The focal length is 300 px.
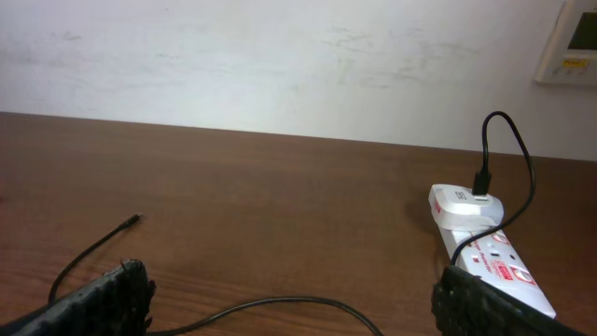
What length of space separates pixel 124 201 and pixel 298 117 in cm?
34.8

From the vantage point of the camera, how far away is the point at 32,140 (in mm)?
580

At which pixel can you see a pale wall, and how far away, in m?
[279, 64], 0.570 m

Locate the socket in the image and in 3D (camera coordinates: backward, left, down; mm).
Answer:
(490, 257), at (-305, -198, 92)

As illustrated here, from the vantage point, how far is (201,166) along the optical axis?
0.510 metres

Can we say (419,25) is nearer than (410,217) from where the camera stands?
No

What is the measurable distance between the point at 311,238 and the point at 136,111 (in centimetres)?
51.6

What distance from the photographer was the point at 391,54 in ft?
1.755

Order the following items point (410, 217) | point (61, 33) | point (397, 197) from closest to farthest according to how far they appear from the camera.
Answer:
point (410, 217)
point (397, 197)
point (61, 33)

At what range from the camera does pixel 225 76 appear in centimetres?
59.6

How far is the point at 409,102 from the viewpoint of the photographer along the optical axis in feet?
1.871

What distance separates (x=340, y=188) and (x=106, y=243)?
315 millimetres

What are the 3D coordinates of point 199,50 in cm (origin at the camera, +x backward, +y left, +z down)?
(-57.8, 18.5, -22.2)

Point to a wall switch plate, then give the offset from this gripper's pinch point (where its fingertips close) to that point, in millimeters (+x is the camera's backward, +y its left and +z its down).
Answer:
(569, 47), offset (-387, -439, -227)

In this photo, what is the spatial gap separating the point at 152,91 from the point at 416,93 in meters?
0.529

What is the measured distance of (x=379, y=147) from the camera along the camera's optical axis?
60.0 cm

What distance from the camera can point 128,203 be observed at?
0.414 m

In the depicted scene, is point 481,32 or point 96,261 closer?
point 96,261

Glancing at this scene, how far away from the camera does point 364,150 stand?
58.1cm

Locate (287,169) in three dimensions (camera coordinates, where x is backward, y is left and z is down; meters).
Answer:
(-0.509, 0.013, 0.004)
